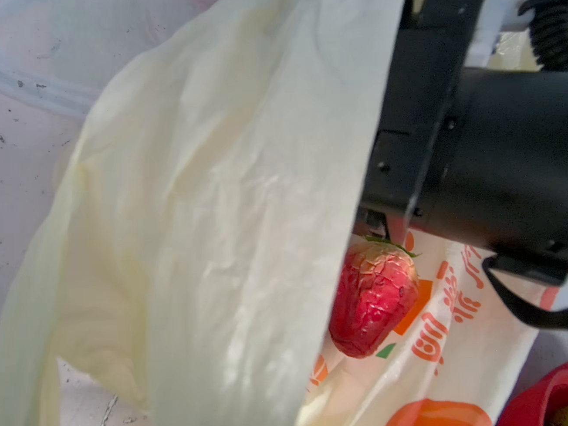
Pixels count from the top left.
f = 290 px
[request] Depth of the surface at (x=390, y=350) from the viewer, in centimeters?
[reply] roughly 18.2 cm
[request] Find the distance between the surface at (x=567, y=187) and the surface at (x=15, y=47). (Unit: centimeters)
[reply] roughly 22.2 cm
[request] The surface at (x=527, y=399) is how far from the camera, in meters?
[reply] roughly 0.252 m
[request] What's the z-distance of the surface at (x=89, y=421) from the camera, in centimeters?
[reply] roughly 13.1 cm
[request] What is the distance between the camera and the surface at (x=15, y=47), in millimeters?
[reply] roughly 130 mm
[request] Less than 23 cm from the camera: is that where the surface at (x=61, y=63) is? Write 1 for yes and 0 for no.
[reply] 1
